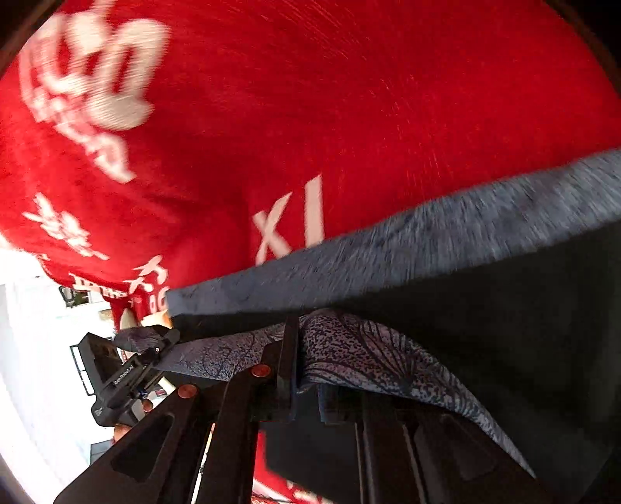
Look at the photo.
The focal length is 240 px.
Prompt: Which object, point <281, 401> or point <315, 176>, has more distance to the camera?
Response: Point <315, 176> is the more distant one.

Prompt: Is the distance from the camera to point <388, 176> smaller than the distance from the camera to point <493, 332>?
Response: no

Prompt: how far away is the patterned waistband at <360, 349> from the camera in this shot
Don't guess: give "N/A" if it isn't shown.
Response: Around 9.7 cm.

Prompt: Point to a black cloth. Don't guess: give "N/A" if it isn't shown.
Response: <504, 310>

